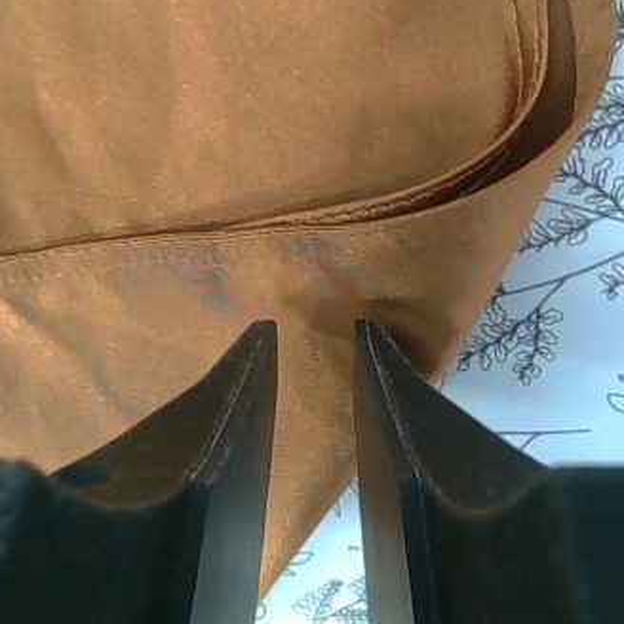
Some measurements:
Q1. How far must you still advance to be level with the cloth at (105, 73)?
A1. 4.7 centimeters from the fingertips.

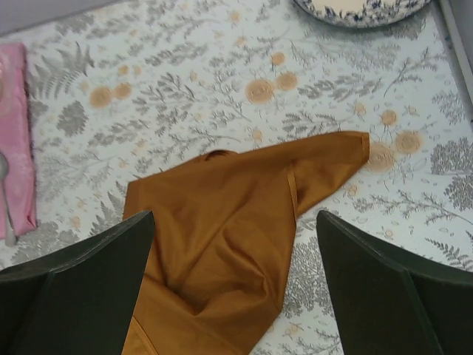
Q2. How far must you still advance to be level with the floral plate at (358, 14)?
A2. 35.1 centimeters from the fingertips.

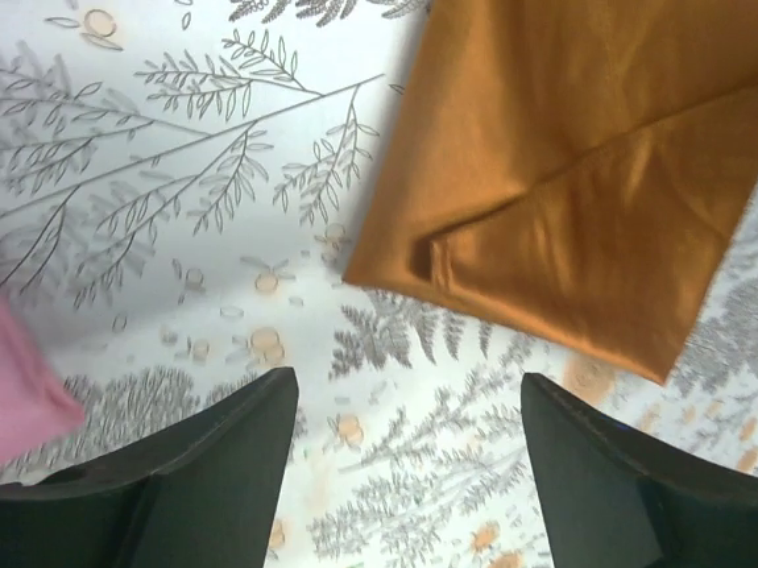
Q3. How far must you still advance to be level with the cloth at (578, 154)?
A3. 13.0 centimeters from the fingertips.

